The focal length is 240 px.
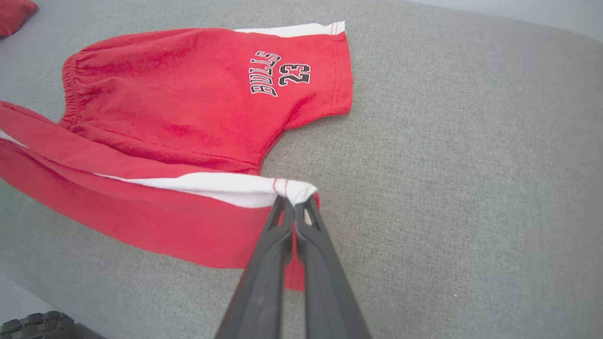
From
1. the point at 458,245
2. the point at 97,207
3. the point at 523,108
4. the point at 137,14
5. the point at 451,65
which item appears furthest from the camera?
the point at 137,14

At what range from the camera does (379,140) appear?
0.221 metres

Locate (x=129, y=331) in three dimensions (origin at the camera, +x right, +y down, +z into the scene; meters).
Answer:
(-0.145, 0.136, 0.183)

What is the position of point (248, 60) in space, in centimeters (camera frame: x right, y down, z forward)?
(-5.4, -11.1, 25.1)

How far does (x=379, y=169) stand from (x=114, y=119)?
0.856ft

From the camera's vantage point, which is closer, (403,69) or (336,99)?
(336,99)

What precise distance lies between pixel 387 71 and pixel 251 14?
0.637ft

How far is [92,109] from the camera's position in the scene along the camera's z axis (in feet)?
0.806

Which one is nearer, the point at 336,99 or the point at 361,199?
the point at 361,199

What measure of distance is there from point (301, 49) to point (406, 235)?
8.43 inches

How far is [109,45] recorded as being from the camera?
0.873 ft

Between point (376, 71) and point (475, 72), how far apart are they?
0.347 feet

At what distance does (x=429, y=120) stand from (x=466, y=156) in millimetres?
47

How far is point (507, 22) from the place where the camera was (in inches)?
11.74

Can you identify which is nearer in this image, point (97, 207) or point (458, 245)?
point (458, 245)

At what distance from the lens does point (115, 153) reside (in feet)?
0.660

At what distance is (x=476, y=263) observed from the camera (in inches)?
6.84

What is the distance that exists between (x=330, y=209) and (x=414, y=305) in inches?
3.80

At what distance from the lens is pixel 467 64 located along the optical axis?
26.0cm

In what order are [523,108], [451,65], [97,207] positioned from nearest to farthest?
[97,207], [523,108], [451,65]

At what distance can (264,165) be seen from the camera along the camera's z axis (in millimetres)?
221

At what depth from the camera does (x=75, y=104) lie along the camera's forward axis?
0.249 m

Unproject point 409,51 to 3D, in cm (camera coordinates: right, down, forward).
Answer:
(12.0, -13.1, 27.1)
